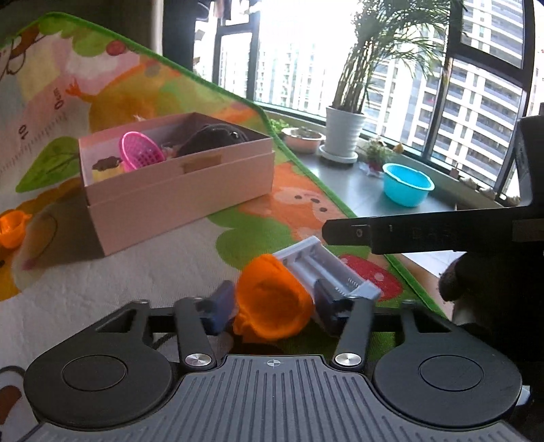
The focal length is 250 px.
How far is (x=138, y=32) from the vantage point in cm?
57.5

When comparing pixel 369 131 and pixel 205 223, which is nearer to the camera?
pixel 205 223

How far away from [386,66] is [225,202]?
2.15 meters

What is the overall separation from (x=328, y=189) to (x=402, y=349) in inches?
10.92

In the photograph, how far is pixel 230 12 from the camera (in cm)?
188.1

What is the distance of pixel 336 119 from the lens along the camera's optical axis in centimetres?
168.8

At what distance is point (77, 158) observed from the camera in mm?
348

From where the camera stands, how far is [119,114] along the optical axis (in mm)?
387

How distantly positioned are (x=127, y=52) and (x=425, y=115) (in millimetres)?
2095

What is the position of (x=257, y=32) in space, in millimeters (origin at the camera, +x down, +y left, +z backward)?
(-2126, 173, -2230)

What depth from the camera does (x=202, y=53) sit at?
9.470 ft

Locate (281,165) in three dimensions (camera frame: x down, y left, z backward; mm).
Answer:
(-89, -12, -373)

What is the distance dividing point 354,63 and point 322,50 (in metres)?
0.75

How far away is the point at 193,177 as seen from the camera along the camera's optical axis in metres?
0.21

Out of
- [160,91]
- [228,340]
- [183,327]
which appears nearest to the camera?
[183,327]

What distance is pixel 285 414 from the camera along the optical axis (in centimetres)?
4.3

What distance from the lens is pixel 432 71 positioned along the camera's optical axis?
4.610ft

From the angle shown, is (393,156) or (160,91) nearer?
(160,91)

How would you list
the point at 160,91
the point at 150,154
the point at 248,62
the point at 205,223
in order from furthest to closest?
the point at 248,62, the point at 160,91, the point at 150,154, the point at 205,223

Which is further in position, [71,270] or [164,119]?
[164,119]

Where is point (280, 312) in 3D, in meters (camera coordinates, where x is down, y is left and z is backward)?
(0.048, -0.004, -0.132)

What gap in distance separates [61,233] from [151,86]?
0.35 meters

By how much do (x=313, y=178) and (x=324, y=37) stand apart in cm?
242.0
